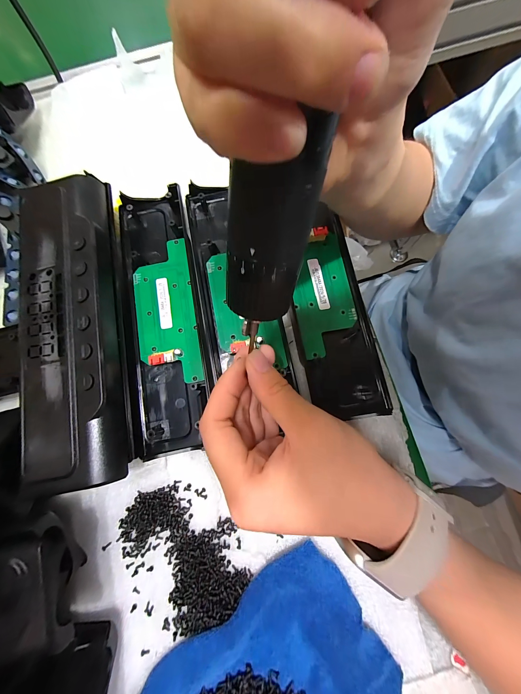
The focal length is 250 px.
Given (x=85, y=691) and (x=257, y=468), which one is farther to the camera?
(x=85, y=691)

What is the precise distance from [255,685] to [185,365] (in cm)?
23.0

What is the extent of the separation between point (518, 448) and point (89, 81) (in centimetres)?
55.6

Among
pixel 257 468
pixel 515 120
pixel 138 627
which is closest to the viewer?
pixel 257 468

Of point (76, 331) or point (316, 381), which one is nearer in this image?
point (76, 331)

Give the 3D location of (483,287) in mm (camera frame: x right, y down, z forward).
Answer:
(163, -44, 186)

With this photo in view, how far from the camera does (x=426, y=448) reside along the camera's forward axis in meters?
0.320

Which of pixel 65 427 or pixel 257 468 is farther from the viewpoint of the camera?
pixel 65 427

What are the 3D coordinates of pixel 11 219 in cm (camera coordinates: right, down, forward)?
(-24.9, -12.7, 25.4)

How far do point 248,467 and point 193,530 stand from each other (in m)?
0.133

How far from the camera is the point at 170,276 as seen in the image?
23.8 cm

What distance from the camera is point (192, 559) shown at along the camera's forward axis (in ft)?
0.634

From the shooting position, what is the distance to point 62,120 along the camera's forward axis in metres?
0.296

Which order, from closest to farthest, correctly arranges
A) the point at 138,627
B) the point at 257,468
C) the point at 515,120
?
the point at 257,468, the point at 515,120, the point at 138,627

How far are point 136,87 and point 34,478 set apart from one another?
0.420 metres

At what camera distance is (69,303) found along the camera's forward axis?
188 millimetres

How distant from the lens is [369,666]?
0.175 m

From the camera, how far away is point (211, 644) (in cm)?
17.8

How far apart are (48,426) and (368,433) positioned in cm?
23.6

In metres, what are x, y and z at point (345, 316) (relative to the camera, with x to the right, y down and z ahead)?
(0.075, -0.027, 0.224)

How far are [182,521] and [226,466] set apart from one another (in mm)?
128

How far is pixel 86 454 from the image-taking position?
0.166m

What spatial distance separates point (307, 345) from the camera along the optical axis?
219mm
